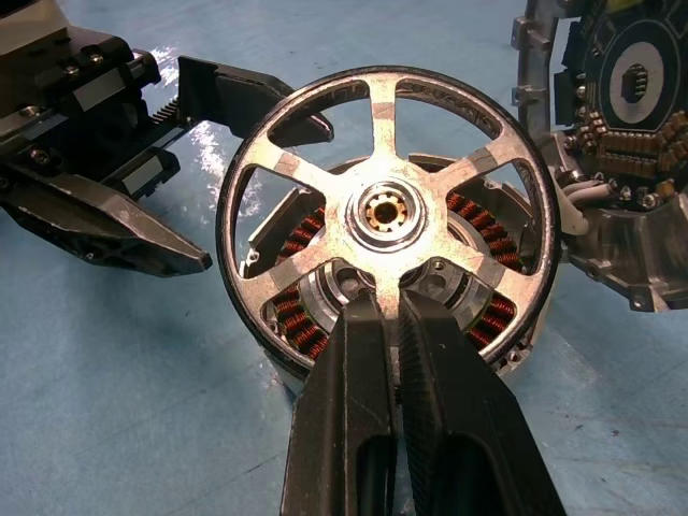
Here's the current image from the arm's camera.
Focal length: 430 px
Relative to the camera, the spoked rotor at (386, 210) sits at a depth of 3.9 inches.
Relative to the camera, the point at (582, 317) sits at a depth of 5.7 inches.
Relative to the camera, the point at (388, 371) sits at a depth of 2.7 inches.
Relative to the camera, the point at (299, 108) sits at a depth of 4.2 inches.
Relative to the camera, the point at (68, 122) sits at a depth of 5.7 inches.
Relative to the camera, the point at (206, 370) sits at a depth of 6.1 inches.
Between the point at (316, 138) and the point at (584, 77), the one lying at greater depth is the point at (316, 138).
